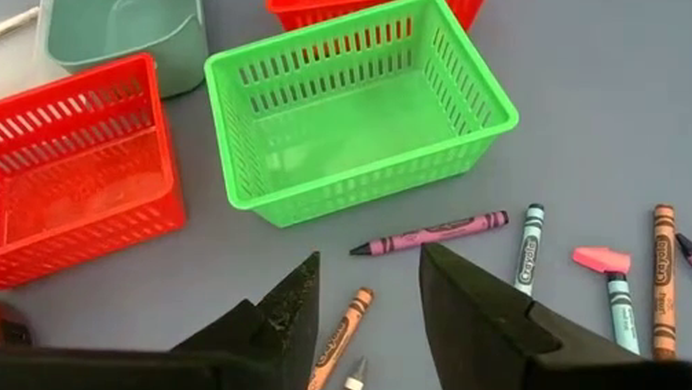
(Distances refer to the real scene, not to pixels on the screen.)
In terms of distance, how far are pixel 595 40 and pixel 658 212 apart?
13.6 cm

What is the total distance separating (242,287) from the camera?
25.5cm

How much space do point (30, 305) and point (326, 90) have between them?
232 millimetres

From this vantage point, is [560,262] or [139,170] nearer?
[560,262]

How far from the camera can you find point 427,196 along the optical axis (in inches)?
10.75

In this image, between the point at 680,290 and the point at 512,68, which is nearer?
the point at 680,290

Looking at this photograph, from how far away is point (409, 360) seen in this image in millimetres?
230

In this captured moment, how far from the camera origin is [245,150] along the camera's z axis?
266 millimetres

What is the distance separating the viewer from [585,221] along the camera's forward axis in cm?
25.8

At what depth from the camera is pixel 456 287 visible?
0.084m

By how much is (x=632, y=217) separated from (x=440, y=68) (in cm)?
14.0

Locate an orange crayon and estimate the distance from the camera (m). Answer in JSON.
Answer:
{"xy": [336, 336], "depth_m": 0.233}

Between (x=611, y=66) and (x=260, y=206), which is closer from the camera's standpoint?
(x=260, y=206)

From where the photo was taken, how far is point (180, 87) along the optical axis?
12.52 inches

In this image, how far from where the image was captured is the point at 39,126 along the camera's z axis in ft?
0.929

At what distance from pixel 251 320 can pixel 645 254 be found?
0.825ft

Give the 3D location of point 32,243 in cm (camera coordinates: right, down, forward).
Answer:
(-16.0, 2.5, 21.6)

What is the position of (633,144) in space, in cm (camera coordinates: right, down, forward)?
(17.4, -3.1, 27.9)
